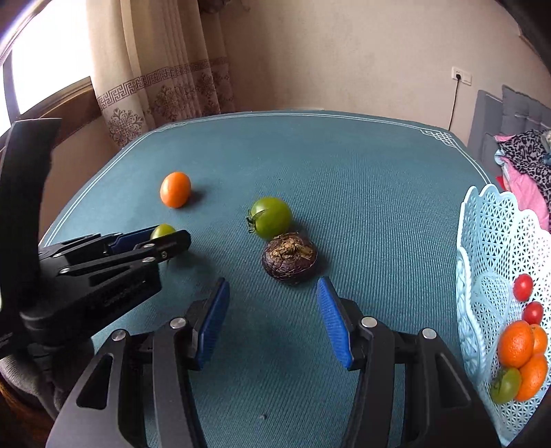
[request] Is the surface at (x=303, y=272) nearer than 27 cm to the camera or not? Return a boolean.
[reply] True
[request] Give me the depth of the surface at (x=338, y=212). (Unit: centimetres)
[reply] 19.5 cm or so.
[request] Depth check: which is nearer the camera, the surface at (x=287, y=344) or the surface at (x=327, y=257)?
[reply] The surface at (x=287, y=344) is the nearer one.
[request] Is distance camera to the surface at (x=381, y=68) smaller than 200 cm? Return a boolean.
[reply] True
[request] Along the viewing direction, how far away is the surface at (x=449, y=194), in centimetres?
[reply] 19.2 cm, roughly.
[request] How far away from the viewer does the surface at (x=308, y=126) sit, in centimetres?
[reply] It's about 34.5 cm away.
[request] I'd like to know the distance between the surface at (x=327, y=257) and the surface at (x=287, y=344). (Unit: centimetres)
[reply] Around 7.4 cm.
